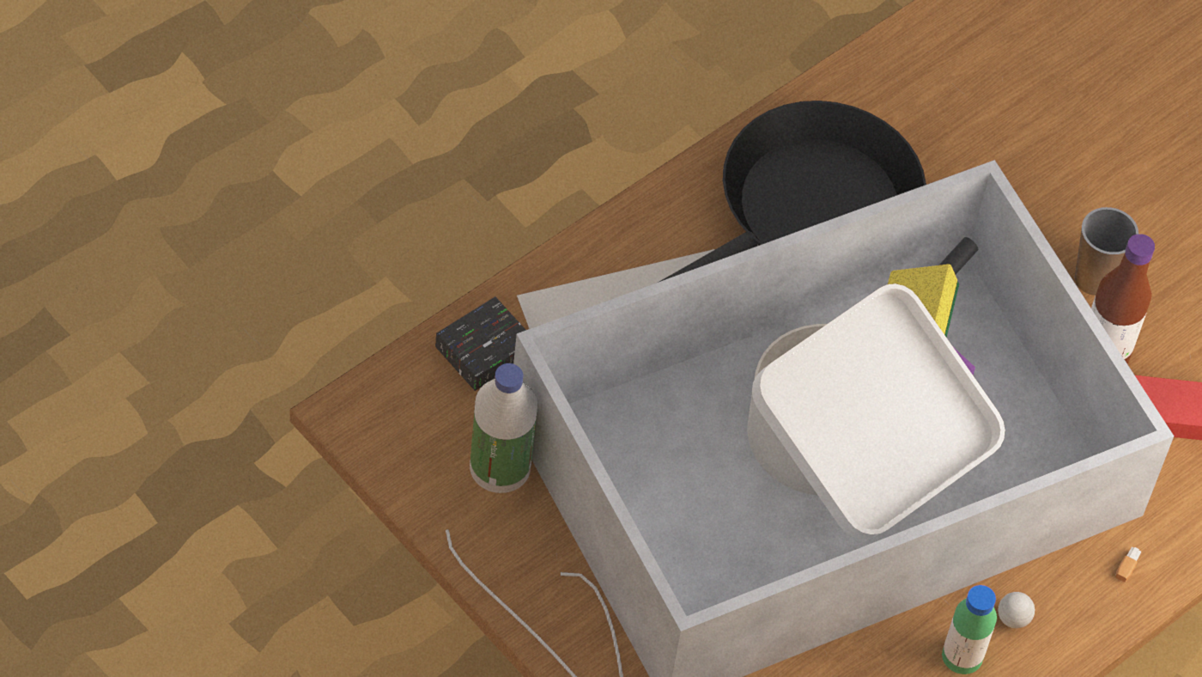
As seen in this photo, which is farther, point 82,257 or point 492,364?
point 82,257

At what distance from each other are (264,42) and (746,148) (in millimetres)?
1079

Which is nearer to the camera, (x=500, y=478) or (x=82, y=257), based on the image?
(x=500, y=478)

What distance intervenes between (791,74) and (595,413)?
1.198m

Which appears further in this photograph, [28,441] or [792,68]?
[792,68]

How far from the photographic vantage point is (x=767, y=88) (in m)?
5.191

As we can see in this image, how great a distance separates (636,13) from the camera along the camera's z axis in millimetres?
5247

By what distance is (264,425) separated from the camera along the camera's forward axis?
4.824 m

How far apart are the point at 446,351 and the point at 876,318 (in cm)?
49.6

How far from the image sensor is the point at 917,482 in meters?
3.988

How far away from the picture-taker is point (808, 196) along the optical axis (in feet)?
14.182

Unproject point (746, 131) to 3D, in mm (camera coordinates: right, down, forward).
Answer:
(171, -243, 4321)

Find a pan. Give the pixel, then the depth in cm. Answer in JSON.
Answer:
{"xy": [810, 171], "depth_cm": 434.3}

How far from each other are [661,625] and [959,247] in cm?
60.4

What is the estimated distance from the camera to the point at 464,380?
4.152m

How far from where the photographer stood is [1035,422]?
4.174 m

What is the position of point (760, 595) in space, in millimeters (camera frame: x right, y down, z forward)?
(166, 268, 3831)

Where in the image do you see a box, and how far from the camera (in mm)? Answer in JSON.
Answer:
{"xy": [480, 342], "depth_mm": 4145}

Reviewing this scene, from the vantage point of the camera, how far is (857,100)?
173.65 inches
